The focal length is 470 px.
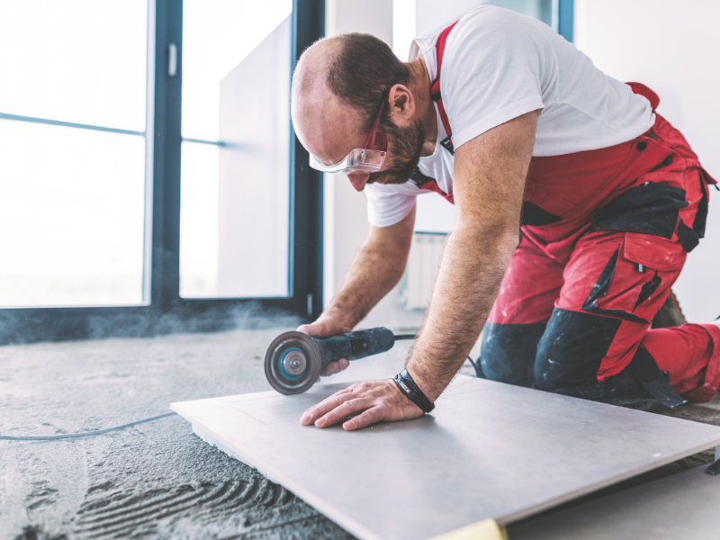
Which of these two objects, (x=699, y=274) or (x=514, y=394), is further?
(x=699, y=274)

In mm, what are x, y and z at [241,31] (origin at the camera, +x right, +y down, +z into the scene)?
(-999, -2018, 3975)

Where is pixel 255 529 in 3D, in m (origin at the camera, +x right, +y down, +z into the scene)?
(-0.15, 0.37, 0.67)

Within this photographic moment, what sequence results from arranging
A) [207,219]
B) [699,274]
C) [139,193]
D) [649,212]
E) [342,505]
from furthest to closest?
[207,219] > [139,193] > [699,274] > [649,212] > [342,505]

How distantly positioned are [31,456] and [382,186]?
1.18 metres

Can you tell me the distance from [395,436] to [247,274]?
373cm

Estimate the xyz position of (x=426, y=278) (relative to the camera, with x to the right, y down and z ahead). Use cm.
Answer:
(49, 6, 346)

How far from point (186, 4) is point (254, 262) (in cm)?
206

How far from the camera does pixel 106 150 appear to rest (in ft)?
10.5

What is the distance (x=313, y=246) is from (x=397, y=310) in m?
0.79

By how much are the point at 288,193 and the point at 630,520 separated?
319cm

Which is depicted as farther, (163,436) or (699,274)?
(699,274)

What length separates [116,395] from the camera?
1534 mm

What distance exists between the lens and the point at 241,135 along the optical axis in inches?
171

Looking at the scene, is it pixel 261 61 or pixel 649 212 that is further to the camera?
pixel 261 61

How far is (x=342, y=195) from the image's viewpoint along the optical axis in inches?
133

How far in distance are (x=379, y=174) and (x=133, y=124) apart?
2.70 meters

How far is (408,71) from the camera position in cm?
119

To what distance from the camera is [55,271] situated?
125 inches

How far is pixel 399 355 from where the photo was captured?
2.41 m

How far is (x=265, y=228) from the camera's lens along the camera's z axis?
4148 mm

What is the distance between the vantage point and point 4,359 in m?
2.19

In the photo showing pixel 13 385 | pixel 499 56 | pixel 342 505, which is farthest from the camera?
pixel 13 385
